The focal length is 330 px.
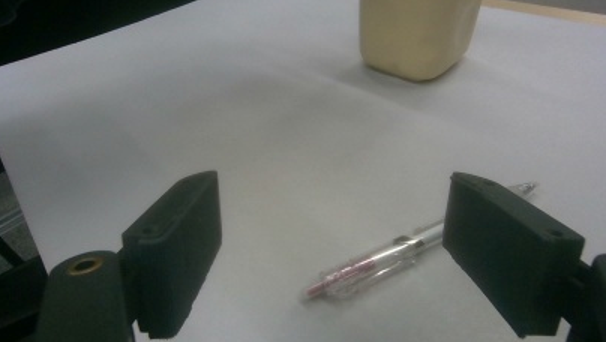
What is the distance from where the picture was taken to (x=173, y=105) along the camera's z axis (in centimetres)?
30.1

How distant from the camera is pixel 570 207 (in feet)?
0.601

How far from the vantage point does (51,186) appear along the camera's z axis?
0.777 ft

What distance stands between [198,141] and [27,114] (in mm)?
192

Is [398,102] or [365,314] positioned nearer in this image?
[365,314]

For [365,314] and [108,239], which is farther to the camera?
[108,239]

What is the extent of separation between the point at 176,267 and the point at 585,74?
355 mm

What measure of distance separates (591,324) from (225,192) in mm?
189

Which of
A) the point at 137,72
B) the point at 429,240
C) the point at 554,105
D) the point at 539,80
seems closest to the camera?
the point at 429,240

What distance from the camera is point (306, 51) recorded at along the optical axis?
0.355 meters

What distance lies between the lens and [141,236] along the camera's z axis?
0.215 feet

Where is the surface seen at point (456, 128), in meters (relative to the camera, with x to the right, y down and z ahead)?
(0.114, -0.032, 0.242)

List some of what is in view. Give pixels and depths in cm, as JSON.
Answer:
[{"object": "pen", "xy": [390, 261], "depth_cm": 16.5}]

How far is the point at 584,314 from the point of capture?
0.063 meters

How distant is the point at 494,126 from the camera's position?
9.43 inches

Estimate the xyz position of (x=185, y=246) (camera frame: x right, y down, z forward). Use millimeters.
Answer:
(-27, 17, 74)

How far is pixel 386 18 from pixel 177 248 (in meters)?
0.260

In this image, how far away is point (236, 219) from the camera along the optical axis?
200 millimetres
